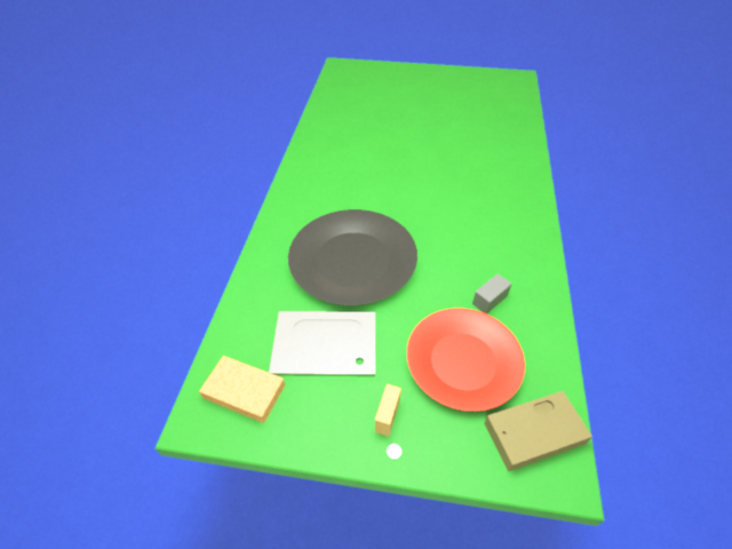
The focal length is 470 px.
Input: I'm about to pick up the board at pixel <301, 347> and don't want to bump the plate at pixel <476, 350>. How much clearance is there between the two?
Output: 47mm
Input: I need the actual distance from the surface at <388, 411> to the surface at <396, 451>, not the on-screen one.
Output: 54mm
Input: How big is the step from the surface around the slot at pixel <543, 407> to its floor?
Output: 5mm
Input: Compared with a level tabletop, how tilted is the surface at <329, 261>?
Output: 0 degrees
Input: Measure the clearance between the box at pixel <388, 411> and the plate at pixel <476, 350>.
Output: 30mm
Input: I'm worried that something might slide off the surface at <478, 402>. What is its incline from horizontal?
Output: 23 degrees
